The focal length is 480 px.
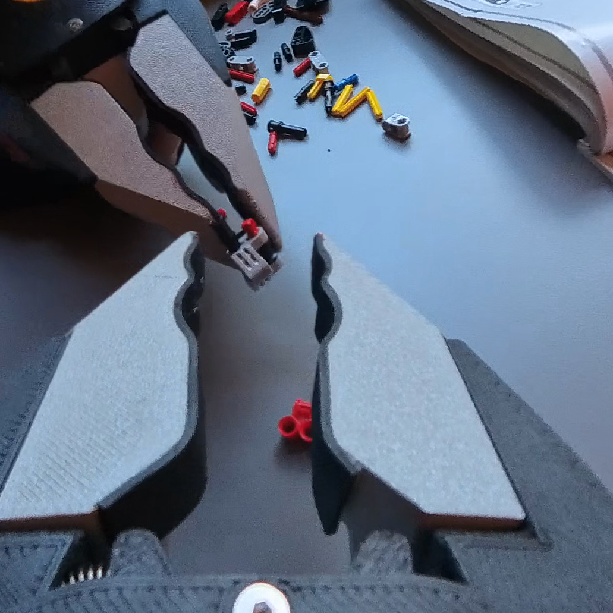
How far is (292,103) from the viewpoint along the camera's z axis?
29.2 cm

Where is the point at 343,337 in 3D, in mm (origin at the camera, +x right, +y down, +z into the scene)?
(7, 6, 96)

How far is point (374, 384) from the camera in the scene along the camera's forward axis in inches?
3.38

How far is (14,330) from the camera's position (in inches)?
9.70

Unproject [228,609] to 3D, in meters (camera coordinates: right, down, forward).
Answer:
(-0.009, 0.032, 0.051)

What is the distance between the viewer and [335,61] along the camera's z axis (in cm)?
30.6

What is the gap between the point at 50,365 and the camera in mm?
83

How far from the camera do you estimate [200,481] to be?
7.5 centimetres

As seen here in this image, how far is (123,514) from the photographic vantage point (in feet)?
0.21

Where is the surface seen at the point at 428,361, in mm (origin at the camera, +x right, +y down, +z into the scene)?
(22, 10, 92)

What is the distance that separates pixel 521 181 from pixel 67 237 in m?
0.25

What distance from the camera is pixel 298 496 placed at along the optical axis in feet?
0.55

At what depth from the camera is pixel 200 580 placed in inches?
2.11
